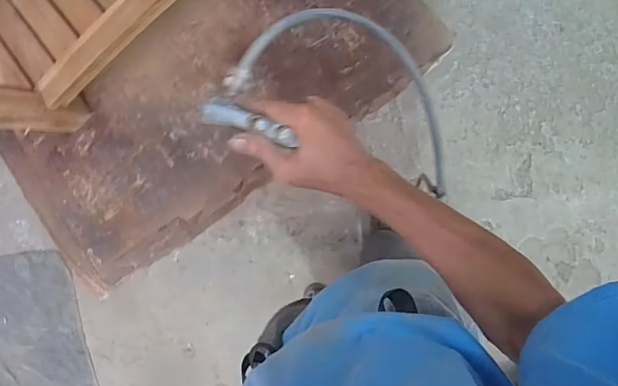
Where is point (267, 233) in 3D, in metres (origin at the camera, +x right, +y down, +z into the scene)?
(-0.121, 0.115, 1.334)

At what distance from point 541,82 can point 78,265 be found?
1.27 meters

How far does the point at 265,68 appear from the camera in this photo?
67.0 centimetres

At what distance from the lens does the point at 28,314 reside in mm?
1427

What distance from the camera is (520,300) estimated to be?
36.0 cm

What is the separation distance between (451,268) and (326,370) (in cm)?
13.8

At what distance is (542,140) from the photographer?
123.8cm

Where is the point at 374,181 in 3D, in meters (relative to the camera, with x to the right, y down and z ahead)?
(0.059, -0.011, 0.417)

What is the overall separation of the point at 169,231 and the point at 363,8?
0.45 meters

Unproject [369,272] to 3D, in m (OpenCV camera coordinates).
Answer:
(0.081, 0.100, 0.602)

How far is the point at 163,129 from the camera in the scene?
2.269 feet

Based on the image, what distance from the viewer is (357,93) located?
655 millimetres

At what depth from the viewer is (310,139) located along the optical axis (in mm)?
404

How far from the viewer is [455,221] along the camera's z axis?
0.39 meters

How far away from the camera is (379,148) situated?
4.232ft
